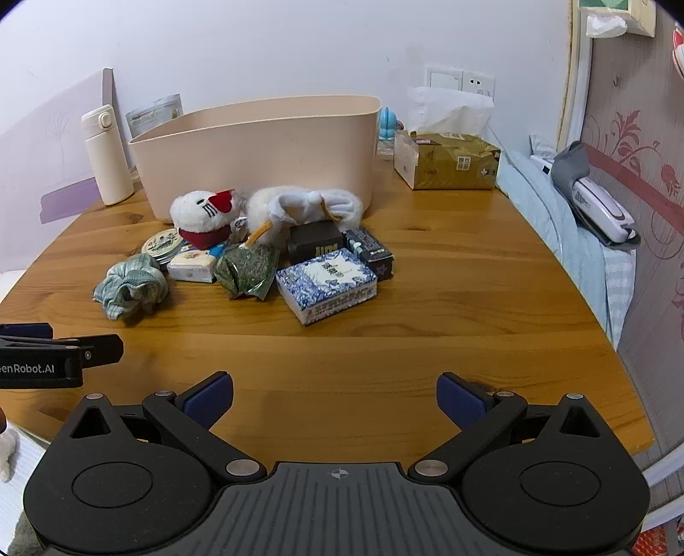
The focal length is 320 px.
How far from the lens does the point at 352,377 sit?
7.74 inches

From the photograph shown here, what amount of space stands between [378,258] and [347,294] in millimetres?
42

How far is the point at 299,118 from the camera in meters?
0.25

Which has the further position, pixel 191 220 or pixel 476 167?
pixel 476 167

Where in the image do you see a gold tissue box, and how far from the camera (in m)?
(445, 161), 0.374 m

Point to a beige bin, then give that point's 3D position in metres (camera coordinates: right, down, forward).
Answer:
[265,154], at (-0.070, -0.138, 0.274)

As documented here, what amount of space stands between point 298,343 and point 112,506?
0.594 feet

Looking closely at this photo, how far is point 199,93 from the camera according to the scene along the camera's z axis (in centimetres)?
59.4

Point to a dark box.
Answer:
(314, 242)

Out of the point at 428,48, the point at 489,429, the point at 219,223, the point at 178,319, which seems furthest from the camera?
the point at 428,48

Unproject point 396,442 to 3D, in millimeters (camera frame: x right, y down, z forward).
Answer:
(32, 78, 162)

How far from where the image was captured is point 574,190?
42.6 centimetres

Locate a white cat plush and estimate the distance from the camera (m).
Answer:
(205,214), 0.248 m

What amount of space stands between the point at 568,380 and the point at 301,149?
294 mm

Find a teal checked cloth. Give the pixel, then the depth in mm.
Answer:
(128, 289), 211 mm

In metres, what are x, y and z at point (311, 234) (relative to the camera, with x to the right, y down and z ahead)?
(-0.023, -0.055, 0.261)

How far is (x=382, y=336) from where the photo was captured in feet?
0.72

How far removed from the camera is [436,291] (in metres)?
0.25

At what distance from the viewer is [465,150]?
1.214ft

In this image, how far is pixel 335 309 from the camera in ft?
0.77

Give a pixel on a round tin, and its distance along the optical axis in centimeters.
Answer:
(161,246), 28.2 centimeters

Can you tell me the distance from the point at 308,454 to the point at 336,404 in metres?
0.04

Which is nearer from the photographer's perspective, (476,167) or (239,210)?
(239,210)
